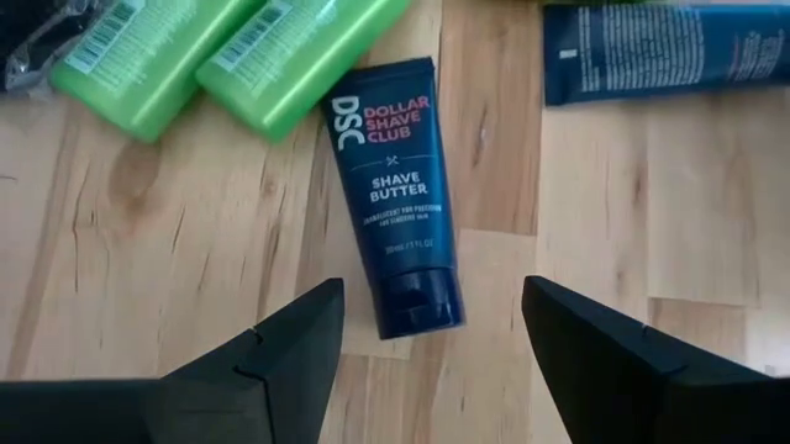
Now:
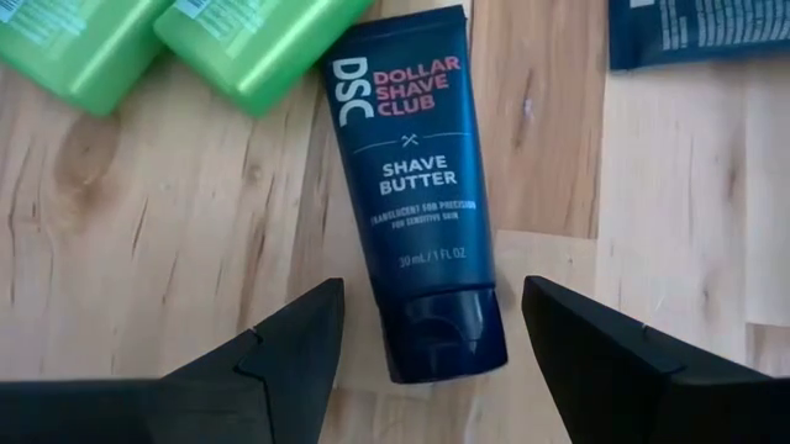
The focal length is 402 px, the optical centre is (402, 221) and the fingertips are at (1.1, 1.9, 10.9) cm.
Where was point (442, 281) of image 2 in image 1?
[417, 263]
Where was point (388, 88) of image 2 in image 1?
[375, 120]
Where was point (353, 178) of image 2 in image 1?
[349, 189]
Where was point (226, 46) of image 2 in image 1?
[251, 90]
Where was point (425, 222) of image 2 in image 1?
[403, 221]
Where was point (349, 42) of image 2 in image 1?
[345, 84]
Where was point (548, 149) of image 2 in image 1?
[498, 167]
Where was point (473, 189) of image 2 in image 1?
[440, 196]
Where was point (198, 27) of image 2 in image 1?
[231, 77]
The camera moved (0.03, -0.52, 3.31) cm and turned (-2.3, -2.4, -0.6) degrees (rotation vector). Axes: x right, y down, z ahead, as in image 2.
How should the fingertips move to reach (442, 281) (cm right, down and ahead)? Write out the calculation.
Same point in image 1: (417, 263)
Lens distortion: small
With the camera's turn undone = (417, 263) rotated by (2.3, 2.4, 0.6) degrees = (433, 247)
Parallax in y = 247 − 281 = -34 px
Pixels from centre = 247 − 221 = 26 px
Depth = (focal length × move down − pixels from centre × move ahead) / parallax = (402 × (-0.52) − 26 × 3.31) / (-34) = (-209.04 − 86.06) / (-34) = -295.1 / (-34) = 8.7 cm
Right of the camera = (x − centre x) × depth / focal length = (442 − 402) × 8.7 / 402 = 0.9 cm
Down from the camera = (y − centre y) × depth / focal length = (281 − 221) × 8.7 / 402 = 1.3 cm
From the fingertips = (right, down, depth) − fingertips = (0.9, 1.3, 8.7) − (1.1, 1.9, 10.9) = (-0.2, -0.6, -2.2) cm
Between the fingers? maybe
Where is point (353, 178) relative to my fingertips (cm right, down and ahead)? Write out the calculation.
Same point in image 1: (349, 189)
Lens distortion: small
With the camera's turn undone = (349, 189) rotated by (2.3, 2.4, 0.6) degrees = (366, 172)
Parallax in x = 366 − 353 = 13 px
Pixels from centre = 366 − 402 = -36 px
Depth = (focal length × move right − pixels from centre × move ahead) / parallax = (402 × 0.03 − (-36) × 3.31) / 13 = (12.06 − (-119.16)) / 13 = 131.22 / 13 = 10.1 cm
Right of the camera = (x − centre x) × depth / focal length = (353 − 402) × 10.1 / 402 = -1.2 cm
Down from the camera = (y − centre y) × depth / focal length = (178 − 221) × 10.1 / 402 = -1.1 cm
From the fingertips = (right, down, depth) − fingertips = (-1.2, -1.1, 10.1) − (1.1, 1.9, 10.9) = (-2.3, -3.0, -0.8) cm
Between the fingers? no
